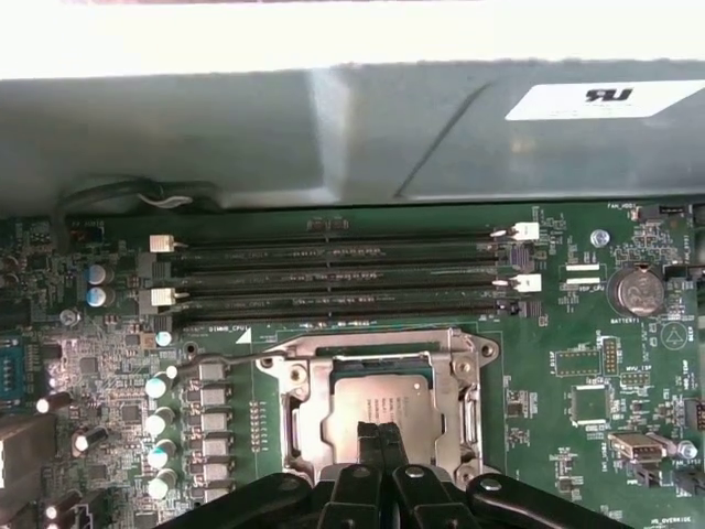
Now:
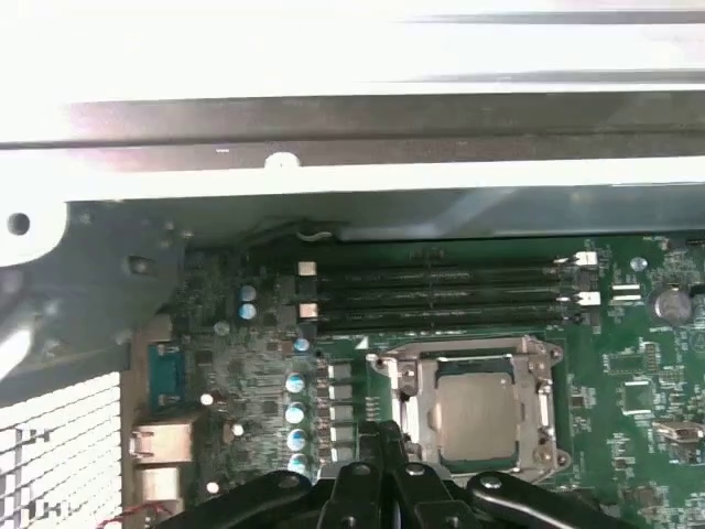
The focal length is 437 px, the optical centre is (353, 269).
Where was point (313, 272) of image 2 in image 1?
[168, 248]
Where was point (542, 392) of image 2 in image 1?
[468, 399]
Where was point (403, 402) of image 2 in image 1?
[292, 410]
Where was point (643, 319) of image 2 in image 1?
[603, 307]
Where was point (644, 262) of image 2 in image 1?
[607, 237]
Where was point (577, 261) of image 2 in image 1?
[516, 235]
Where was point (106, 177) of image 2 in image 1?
out of view
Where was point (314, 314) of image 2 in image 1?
[170, 302]
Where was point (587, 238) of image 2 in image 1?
[535, 205]
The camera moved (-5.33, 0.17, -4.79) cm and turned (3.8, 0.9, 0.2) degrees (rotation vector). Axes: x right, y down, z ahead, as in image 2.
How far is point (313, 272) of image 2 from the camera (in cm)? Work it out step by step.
In image 1: (168, 248)
Lens distortion: small
Without the rotation = (168, 248) rotated by (-3.8, -0.9, -0.2) degrees = (160, 278)
Parallax in x = 160 - 313 = -153 px
Pixels from centre = 160 - 353 = -193 px
Depth = (focal length * move right - pixels from centre * move ahead) / parallax = (437 * (-5.33) - (-193) * (-4.79)) / (-153) = (-2329.21 - 924.47) / (-153) = -3253.68 / (-153) = 21.3 cm
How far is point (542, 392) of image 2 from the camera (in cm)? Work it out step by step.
In image 1: (468, 399)
Lens distortion: small
Without the rotation = (468, 399) rotated by (-3.8, -0.9, -0.2) degrees = (464, 430)
Parallax in x = 464 - 542 = -78 px
Pixels from centre = 464 - 353 = 111 px
Depth = (focal length * move right - pixels from centre * move ahead) / parallax = (437 * (-5.33) - 111 * (-4.79)) / (-78) = (-2329.21 - (-531.69)) / (-78) = -1797.52 / (-78) = 23.0 cm
